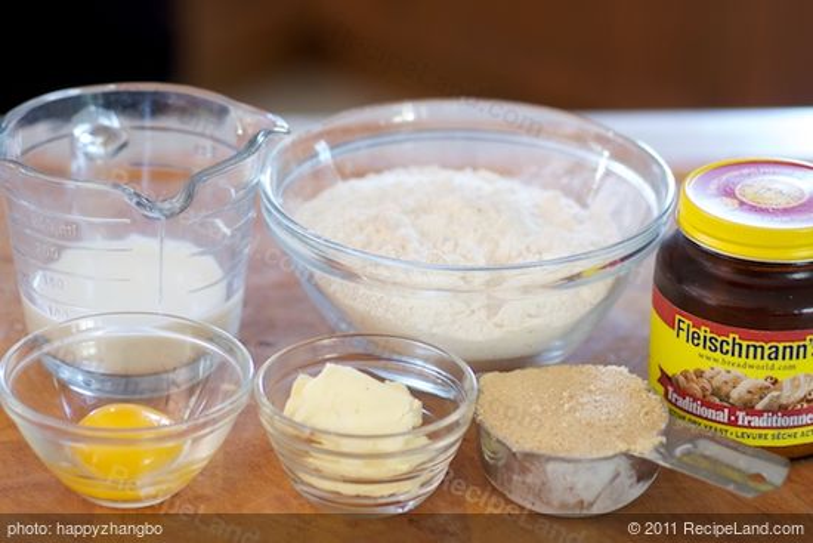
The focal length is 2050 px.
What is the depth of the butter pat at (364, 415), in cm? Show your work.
Endpoints: (283, 414), (423, 414)
Actual size ≈ 4.6 cm
Size in pixels = 423 − 283 = 140 px
Distance from the camera = focal length × actual size / size in pixels = 2050 × 4.6 / 140 = 67.4 cm
